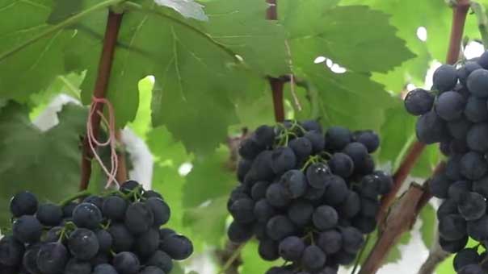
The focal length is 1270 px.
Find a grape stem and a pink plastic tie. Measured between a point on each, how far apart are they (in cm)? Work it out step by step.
Grape stem: at (100, 91), depth ≈ 91.4 cm
Pink plastic tie: at (107, 142), depth ≈ 88.3 cm
Offset in the image plane ≈ 3.8 cm
Depth offset = 91.4 − 88.3 = 3.1 cm
Distance = √(offset in the image plane² + depth offset²) = √(3.8² + 3.1²) = 4.9 cm
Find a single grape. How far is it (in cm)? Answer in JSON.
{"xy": [139, 217], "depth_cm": 81.0}
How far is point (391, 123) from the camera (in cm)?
109.3
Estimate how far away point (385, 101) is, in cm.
102.6
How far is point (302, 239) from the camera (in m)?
0.895
